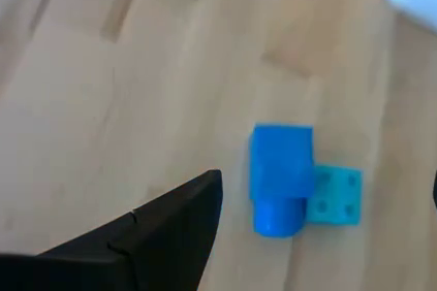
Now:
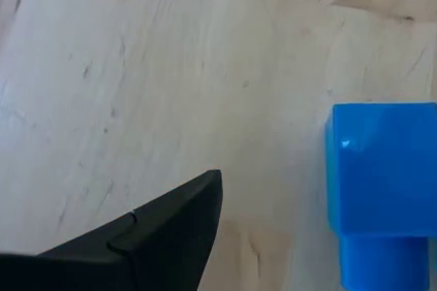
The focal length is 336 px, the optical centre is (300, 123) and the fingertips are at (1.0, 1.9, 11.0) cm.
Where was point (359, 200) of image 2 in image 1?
[267, 179]
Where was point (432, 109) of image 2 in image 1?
[308, 132]
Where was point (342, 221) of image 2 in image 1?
[258, 191]
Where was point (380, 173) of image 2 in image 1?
[279, 165]
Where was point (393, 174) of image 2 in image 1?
[285, 166]
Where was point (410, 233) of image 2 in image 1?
[294, 196]
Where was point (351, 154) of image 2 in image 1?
[264, 155]
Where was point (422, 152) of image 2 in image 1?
[301, 155]
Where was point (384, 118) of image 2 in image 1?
[283, 136]
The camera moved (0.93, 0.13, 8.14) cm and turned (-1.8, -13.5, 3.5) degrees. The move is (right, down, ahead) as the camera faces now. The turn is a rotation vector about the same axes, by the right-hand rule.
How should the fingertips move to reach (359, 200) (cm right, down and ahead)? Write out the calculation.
Match in image 1: (267, 179)
Lens distortion: small
Corrected for the turn = (267, 179) rotated by (1.8, 13.5, -3.5) degrees = (350, 168)
Shift in y = 168 - 200 = -32 px
Pixels from centre = 168 - 123 = 45 px
Depth = (focal length * move down - pixels from centre * move ahead) / shift = (336 * 0.13 - 45 * 8.14) / (-32) = (43.68 - 366.3) / (-32) = -322.62 / (-32) = 10.1 cm
Right of the camera = (x - centre x) * depth / focal length = (359 - 300) * 10.1 / 336 = 1.8 cm
Down from the camera = (y - centre y) * depth / focal length = (200 - 123) * 10.1 / 336 = 2.3 cm
From the fingertips = (right, down, depth) - fingertips = (1.8, 2.3, 10.1) - (1.0, 1.9, 11.0) = (0.8, 0.4, -0.9) cm
If I closed now, would that point be between the fingertips? yes
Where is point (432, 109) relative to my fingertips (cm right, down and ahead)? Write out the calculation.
Match in image 1: (308, 132)
Lens distortion: small
Corrected for the turn = (308, 132) rotated by (1.8, 13.5, -3.5) degrees = (389, 119)
Shift in x = 389 - 432 = -43 px
Pixels from centre = 389 - 300 = 89 px
Depth = (focal length * move right - pixels from centre * move ahead) / shift = (336 * 0.93 - 89 * 8.14) / (-43) = (312.48 - 724.46) / (-43) = -411.98 / (-43) = 9.6 cm
Right of the camera = (x - centre x) * depth / focal length = (432 - 300) * 9.6 / 336 = 3.8 cm
Down from the camera = (y - centre y) * depth / focal length = (109 - 123) * 9.6 / 336 = -0.4 cm
From the fingertips = (right, down, depth) - fingertips = (3.8, -0.4, 9.6) - (1.0, 1.9, 11.0) = (2.8, -2.3, -1.4) cm
If I closed now, would that point be between the fingertips? no
